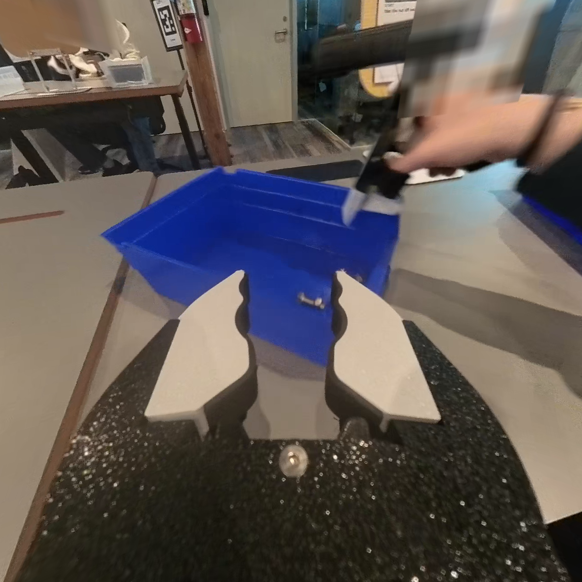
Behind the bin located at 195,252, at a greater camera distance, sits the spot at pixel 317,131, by 109.8 inches.
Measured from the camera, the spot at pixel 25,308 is 12.6 inches away.
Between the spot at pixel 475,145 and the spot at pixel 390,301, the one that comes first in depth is the spot at pixel 475,145.
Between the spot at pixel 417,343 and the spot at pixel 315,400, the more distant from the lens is the spot at pixel 315,400.
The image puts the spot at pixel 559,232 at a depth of 16.0 inches.
